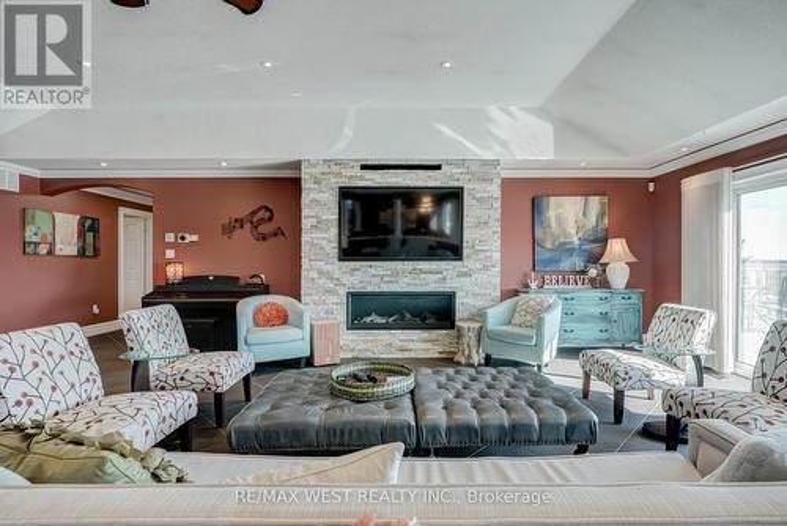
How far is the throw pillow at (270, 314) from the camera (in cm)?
459.0
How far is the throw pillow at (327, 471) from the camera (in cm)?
94.3
